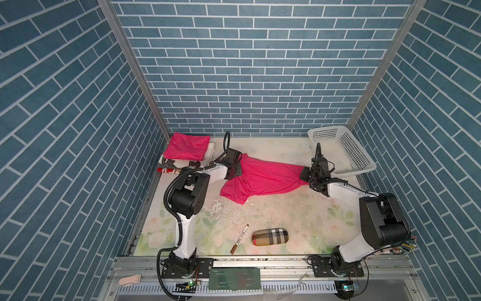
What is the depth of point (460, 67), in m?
0.582
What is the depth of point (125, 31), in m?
0.793
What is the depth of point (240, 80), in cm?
96.3
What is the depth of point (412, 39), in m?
0.754
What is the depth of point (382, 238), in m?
0.454
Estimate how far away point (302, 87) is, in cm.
99.9
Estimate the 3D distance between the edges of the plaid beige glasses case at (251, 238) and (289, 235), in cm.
16.5
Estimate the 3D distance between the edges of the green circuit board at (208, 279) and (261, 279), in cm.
20.5
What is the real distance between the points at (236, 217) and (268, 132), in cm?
60.4
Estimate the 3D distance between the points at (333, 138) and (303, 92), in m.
0.385
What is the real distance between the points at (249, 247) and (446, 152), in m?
0.807
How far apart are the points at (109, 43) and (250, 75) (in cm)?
61.1
